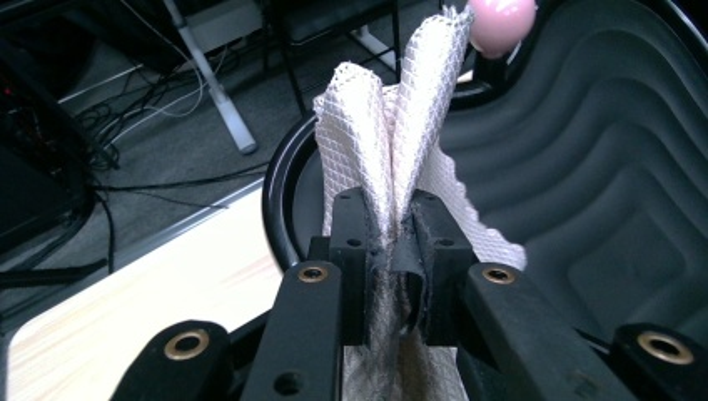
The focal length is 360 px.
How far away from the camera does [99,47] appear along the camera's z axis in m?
1.69

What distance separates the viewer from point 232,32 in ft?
4.88

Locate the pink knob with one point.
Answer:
(503, 25)

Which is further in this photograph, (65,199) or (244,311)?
(65,199)

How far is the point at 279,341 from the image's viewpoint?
5.5cm

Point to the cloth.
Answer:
(393, 151)

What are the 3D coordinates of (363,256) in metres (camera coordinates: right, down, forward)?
(0.002, 0.012, 0.077)

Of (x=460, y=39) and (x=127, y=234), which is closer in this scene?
(x=460, y=39)

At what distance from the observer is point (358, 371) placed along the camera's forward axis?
0.303 ft

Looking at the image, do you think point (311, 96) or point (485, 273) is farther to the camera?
point (311, 96)

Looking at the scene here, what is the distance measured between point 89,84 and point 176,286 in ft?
6.14

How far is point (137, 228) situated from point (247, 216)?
107.9 centimetres

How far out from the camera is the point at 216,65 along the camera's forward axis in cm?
180.5

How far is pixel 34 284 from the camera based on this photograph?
3.628 ft

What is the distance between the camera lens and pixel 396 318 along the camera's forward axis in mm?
92

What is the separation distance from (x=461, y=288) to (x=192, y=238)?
0.42m

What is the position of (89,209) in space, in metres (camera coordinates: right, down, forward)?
(-1.010, 0.034, 1.374)

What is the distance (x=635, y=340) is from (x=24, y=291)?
1.61 metres

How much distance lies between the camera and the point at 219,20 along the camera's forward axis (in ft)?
4.67
